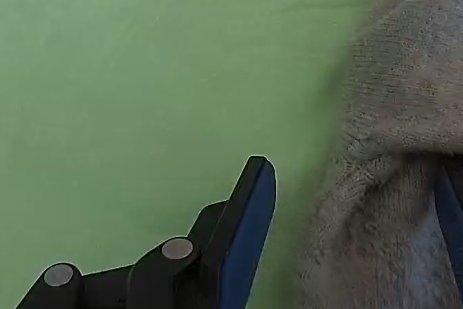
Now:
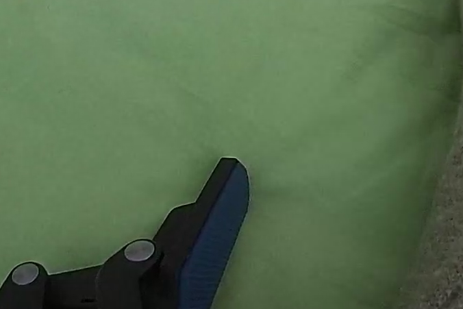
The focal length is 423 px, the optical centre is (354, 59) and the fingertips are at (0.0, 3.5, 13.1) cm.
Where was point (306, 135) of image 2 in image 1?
[283, 133]
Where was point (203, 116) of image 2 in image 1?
[192, 147]
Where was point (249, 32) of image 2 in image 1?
[205, 66]
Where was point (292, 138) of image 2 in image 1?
[273, 139]
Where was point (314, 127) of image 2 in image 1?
[287, 124]
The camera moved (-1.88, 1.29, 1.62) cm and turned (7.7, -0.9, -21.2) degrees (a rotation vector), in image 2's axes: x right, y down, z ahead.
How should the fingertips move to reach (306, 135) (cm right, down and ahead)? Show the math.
Match in image 1: (283, 133)
Lens distortion: small
Corrected for the turn = (283, 133) rotated by (-7.7, 0.9, 21.2) degrees = (255, 161)
Parallax in x = 255 - 306 = -51 px
Pixels from centre = 255 - 354 = -99 px
Depth = (focal length * move right - pixels from centre * move ahead) / parallax = (423 * (-1.88) - (-99) * 1.62) / (-51) = (-795.24 - (-160.38)) / (-51) = -634.86 / (-51) = 12.4 cm
Right of the camera = (x - centre x) * depth / focal length = (306 - 354) * 12.4 / 423 = -1.4 cm
Down from the camera = (y - centre y) * depth / focal length = (135 - 59) * 12.4 / 423 = 2.2 cm
Offset = (right, down, depth) - fingertips = (-1.4, 2.2, 12.4) - (0.0, 3.5, 13.1) = (-1.4, -1.3, -0.7) cm
Is that point where the fingertips would close? maybe
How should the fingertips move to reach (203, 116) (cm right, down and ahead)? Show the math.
Match in image 1: (192, 147)
Lens distortion: too large to triangulate
Depth by eye: about 11.3 cm
Right of the camera: about -4.2 cm
Down from the camera: about 1.6 cm
Offset = (right, down, depth) - fingertips = (-4.2, 1.6, 11.3) - (0.0, 3.5, 13.1) = (-4.2, -1.9, -1.8) cm
Is that point where the fingertips would close? no
